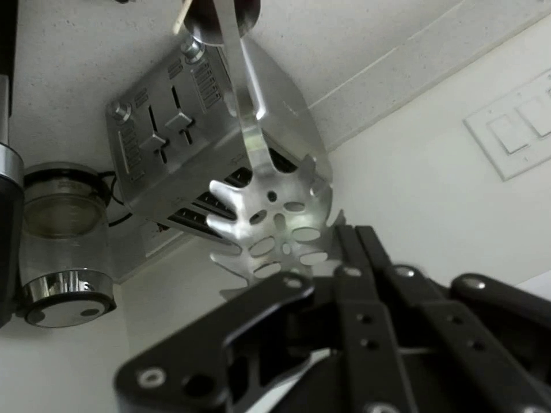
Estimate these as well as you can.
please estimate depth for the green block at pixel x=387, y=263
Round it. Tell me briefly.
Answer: I can't find the green block in this picture.
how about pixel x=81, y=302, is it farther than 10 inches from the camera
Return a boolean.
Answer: true
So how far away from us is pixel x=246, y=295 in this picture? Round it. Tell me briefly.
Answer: About 4 inches.
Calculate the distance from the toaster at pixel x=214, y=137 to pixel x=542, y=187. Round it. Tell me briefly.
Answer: The distance is about 18 inches.
